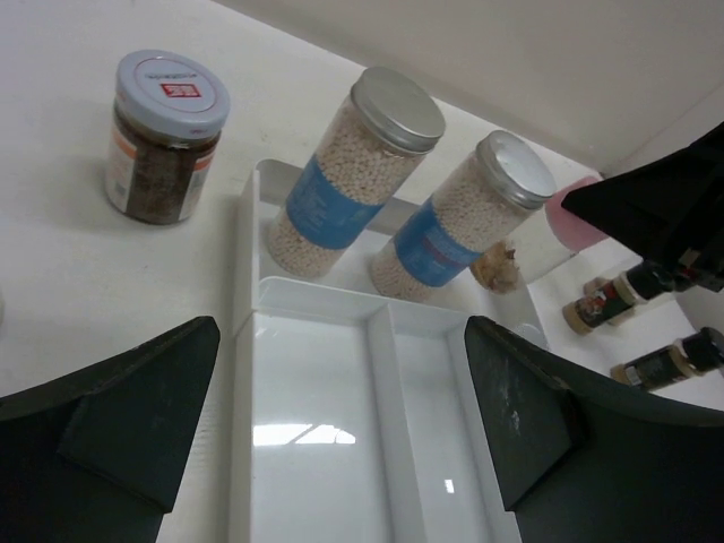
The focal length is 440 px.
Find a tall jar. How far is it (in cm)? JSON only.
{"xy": [388, 123], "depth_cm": 23.4}
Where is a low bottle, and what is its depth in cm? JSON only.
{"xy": [695, 355], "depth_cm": 41.7}
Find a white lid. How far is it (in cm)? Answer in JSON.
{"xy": [166, 91], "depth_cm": 24.3}
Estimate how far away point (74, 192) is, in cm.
28.7
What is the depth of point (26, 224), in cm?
26.1
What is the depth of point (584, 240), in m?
0.310
